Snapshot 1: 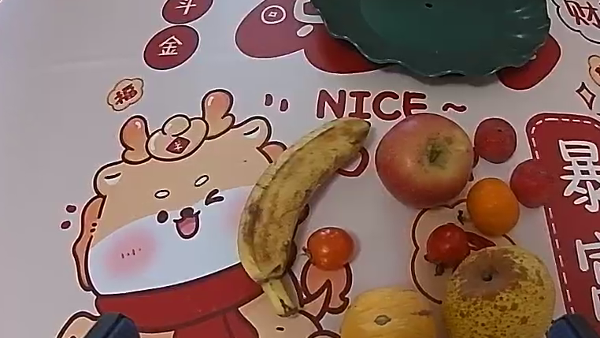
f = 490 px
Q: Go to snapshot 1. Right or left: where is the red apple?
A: right
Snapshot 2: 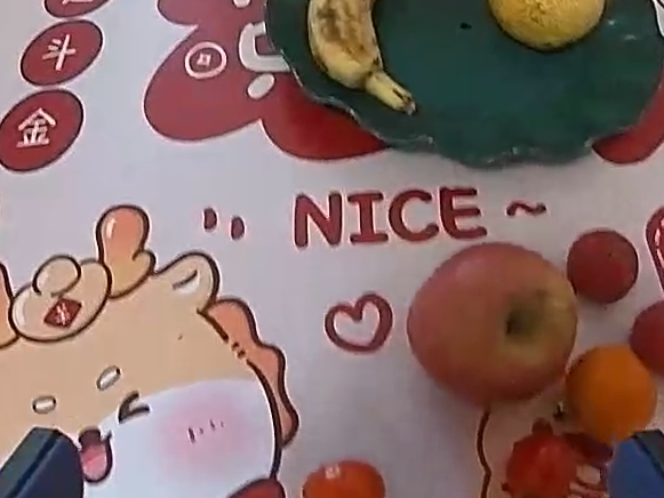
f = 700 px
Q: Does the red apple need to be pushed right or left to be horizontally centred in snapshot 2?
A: left
